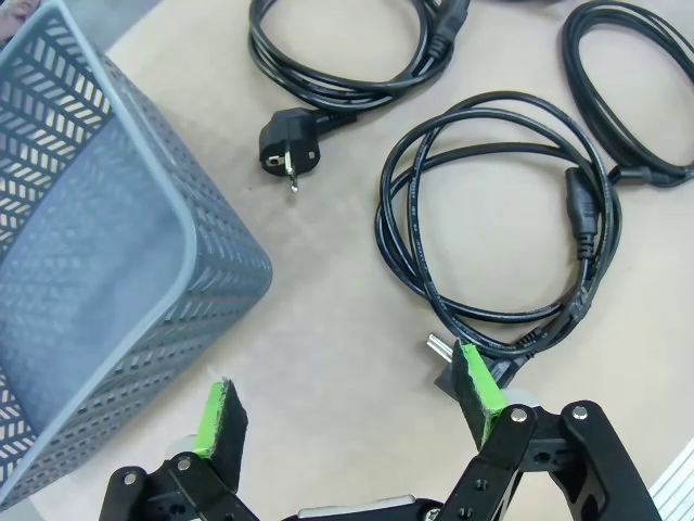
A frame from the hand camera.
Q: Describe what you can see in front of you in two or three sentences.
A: Several black power cables lie in loops on a pale beige surface, with a plug showing on one of them. A blue-grey plastic basket with slotted sides stands on the left. My two black gripper fingers, with bright green pads, reach in from the bottom of the view.
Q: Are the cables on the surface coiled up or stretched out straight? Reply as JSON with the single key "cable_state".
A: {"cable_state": "coiled"}
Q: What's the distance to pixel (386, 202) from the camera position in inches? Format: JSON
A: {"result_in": 9.2}
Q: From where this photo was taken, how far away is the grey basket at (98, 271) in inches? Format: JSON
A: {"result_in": 10.2}
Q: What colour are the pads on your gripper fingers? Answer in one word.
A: Green
